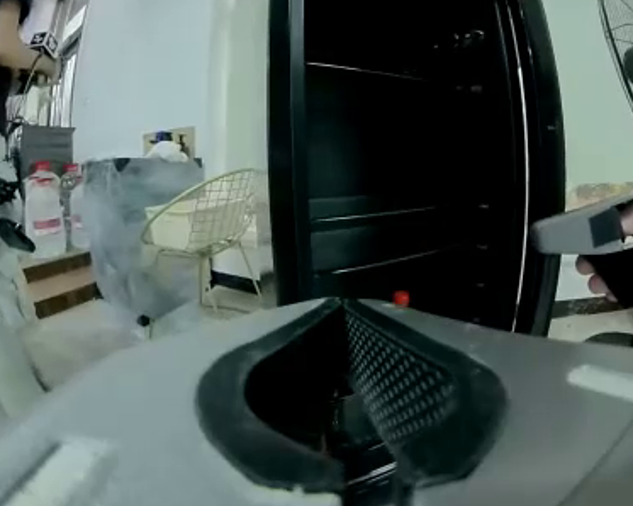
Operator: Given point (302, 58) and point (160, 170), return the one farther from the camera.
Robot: Point (160, 170).
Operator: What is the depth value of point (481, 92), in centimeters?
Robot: Approx. 30.0 centimeters.
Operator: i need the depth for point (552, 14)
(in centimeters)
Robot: Approx. 59.0 centimeters.
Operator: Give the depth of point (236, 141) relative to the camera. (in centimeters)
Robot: Approx. 145.6 centimeters.
